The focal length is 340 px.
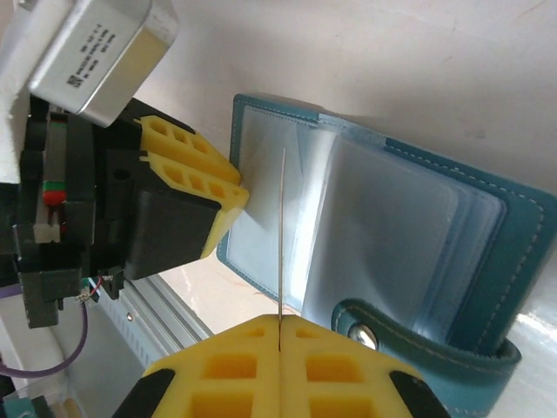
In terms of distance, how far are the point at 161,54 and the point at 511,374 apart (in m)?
0.14

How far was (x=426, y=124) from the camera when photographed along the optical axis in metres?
0.12

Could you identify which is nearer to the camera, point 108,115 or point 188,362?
point 188,362

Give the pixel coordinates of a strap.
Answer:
[410,336]

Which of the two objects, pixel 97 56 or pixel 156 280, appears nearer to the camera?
pixel 97 56

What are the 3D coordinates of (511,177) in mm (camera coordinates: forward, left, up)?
(110, -76, 10)

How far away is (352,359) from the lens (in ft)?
0.23

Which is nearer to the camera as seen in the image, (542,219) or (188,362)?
(188,362)

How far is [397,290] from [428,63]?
87 millimetres

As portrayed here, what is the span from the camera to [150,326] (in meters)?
0.34

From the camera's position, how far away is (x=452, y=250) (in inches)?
4.75

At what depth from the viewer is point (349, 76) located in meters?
0.14

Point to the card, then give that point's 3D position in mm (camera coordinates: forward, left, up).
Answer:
[280,234], at (182, -2, -14)

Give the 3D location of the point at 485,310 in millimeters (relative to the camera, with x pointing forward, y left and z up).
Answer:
(116, -71, -35)

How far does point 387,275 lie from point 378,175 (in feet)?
0.14

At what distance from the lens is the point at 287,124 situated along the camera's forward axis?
0.17m

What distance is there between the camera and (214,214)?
15.3 cm

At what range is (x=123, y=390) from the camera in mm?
443

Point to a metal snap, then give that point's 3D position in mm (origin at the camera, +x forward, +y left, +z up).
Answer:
(358, 331), at (97, -23, -35)

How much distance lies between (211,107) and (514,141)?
159mm
